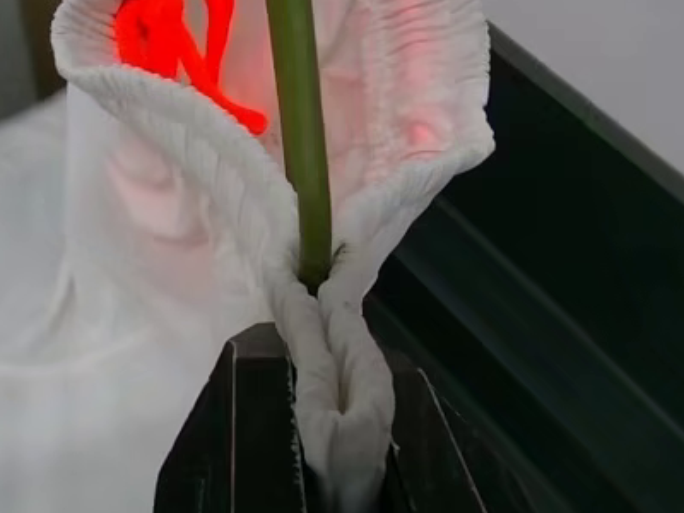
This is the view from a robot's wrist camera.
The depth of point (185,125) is 101 mm.
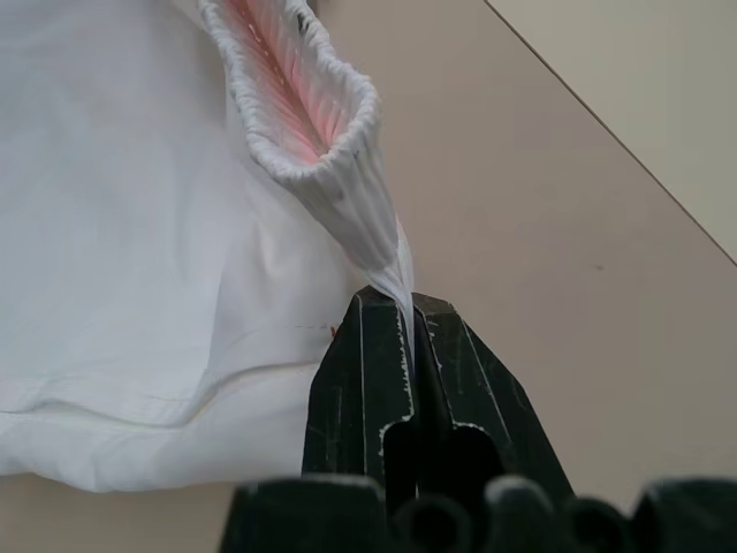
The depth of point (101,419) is 151 mm.
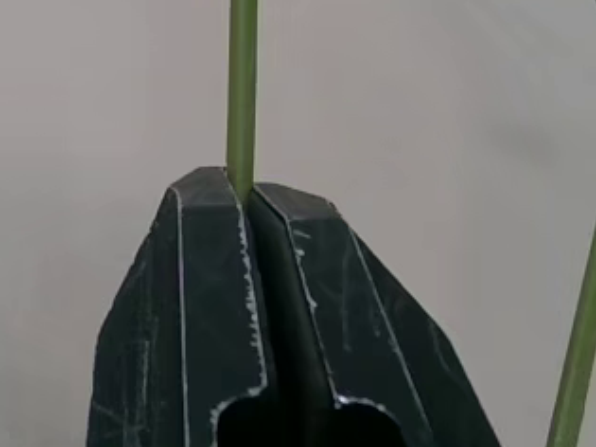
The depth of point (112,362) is 66 mm.
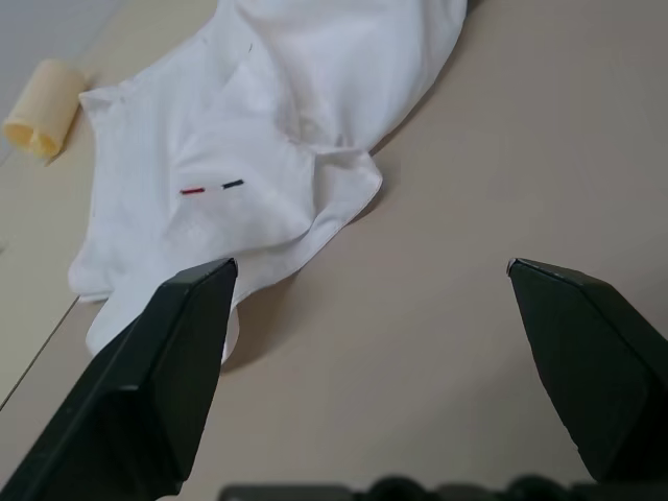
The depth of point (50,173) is 458 mm.
